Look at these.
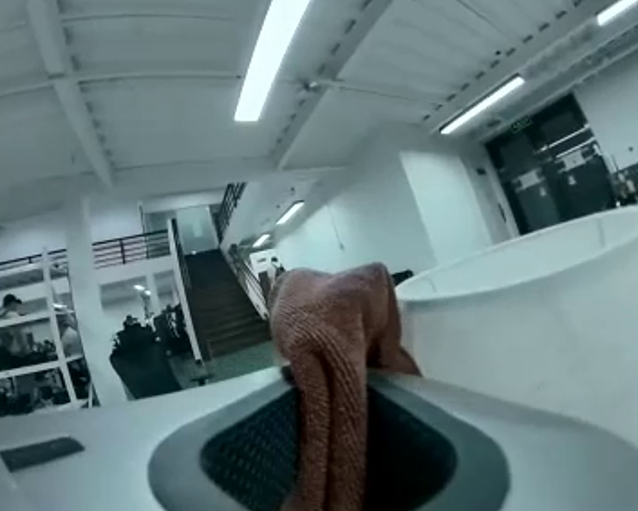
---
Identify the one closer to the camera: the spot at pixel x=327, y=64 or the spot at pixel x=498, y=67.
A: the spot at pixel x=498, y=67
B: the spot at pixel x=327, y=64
B: the spot at pixel x=327, y=64
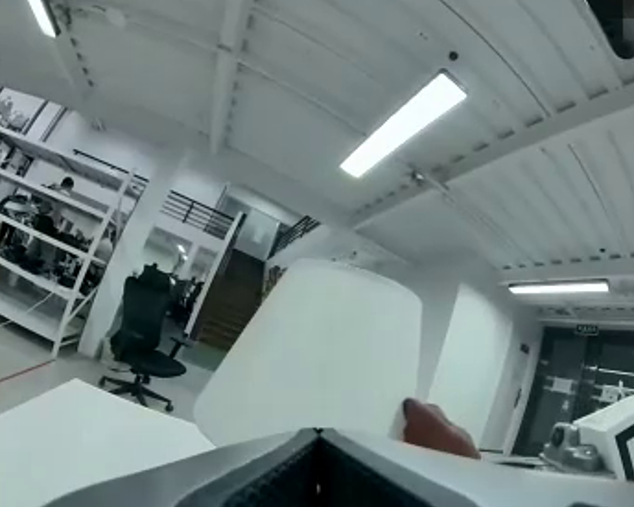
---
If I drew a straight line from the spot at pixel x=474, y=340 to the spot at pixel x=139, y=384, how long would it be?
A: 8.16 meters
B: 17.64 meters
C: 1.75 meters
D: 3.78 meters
D: 3.78 meters
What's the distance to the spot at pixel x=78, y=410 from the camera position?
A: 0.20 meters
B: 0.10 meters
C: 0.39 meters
C: 0.39 meters
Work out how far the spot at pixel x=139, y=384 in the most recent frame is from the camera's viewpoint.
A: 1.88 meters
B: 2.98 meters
A: 1.88 meters
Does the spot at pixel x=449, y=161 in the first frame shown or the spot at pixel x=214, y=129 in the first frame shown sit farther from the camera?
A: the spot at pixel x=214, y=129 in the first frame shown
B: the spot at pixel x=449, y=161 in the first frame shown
B: the spot at pixel x=449, y=161 in the first frame shown
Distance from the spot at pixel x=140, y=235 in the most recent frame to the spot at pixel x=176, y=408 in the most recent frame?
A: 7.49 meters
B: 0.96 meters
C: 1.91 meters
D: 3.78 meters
C: 1.91 meters
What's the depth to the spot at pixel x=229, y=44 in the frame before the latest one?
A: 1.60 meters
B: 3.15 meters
A: 1.60 meters
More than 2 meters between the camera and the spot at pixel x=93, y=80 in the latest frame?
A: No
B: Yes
B: Yes
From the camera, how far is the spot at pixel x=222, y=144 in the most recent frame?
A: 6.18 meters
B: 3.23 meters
B: 3.23 meters
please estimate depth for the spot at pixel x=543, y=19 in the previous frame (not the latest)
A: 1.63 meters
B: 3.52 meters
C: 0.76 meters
A: 1.63 meters
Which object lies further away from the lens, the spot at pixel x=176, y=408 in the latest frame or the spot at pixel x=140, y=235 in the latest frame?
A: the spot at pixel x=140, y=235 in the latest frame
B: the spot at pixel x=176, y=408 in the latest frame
A: the spot at pixel x=140, y=235 in the latest frame
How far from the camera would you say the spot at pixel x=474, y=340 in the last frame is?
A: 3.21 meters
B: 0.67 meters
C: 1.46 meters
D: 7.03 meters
A: 3.21 meters
